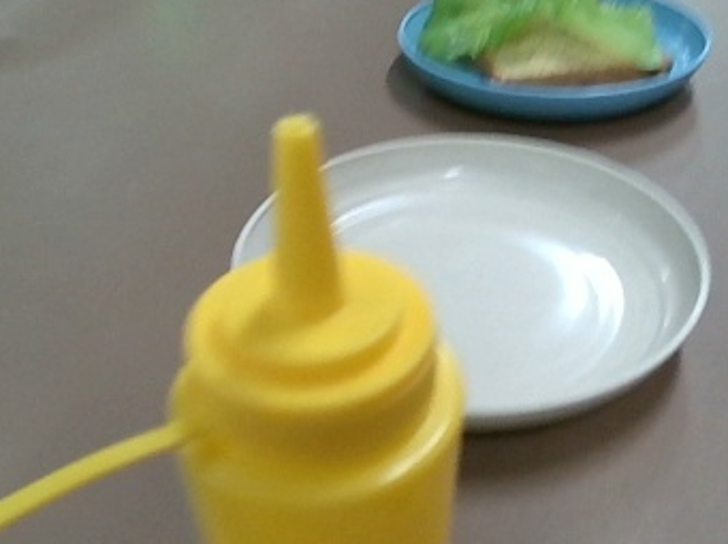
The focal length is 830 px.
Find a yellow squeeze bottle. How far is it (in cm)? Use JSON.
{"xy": [319, 391], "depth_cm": 11.4}
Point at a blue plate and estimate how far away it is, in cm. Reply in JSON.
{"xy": [684, 35], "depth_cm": 53.0}
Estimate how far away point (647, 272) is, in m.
0.363
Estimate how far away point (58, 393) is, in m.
0.331
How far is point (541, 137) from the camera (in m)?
0.479
